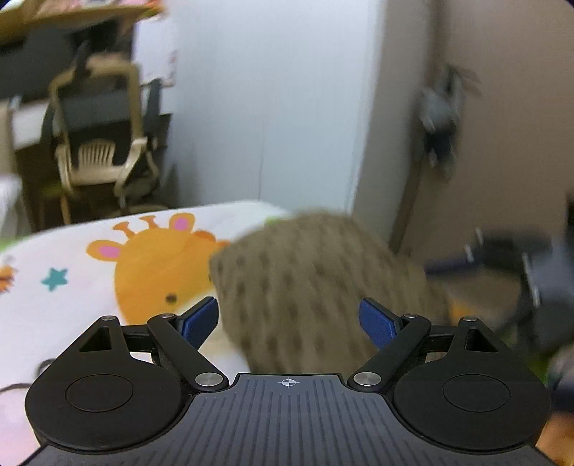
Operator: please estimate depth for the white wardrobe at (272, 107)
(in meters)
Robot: 0.822 m.
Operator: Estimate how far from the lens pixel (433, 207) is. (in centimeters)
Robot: 101.2 cm.
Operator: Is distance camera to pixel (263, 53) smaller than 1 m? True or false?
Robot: True.
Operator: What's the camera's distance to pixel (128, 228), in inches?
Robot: 13.5 in.
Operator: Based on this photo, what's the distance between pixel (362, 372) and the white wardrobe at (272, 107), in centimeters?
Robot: 89.5 cm.
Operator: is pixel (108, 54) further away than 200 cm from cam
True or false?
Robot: False.
